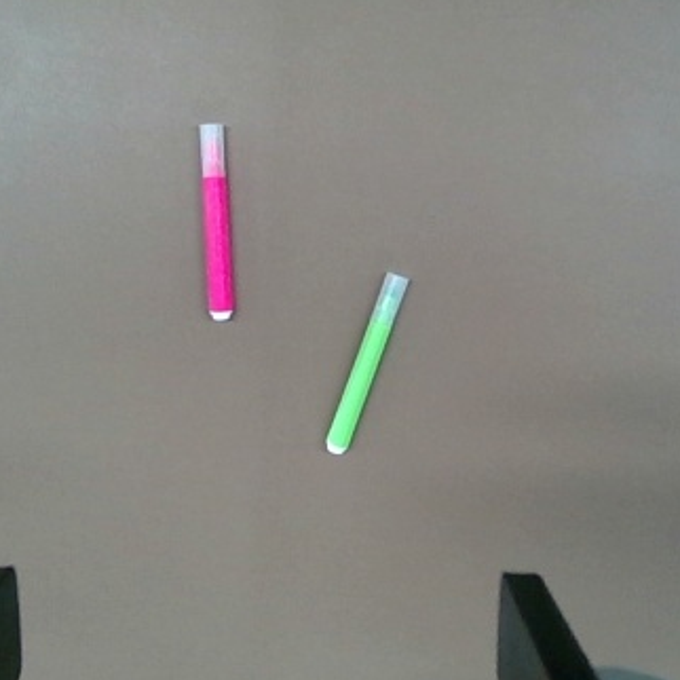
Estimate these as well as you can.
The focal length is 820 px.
Which way, left or right in the camera view, would the green pen at column 393, row 284 need to slide to close the horizontal gap with the pink pen at column 212, row 134?

left

In a left-right flipped copy of this image, is the gripper to the right or left of the green pen at column 393, row 284?

right

Would moving the gripper left in the camera's view bring it closer to the pink pen at column 212, row 134?

yes

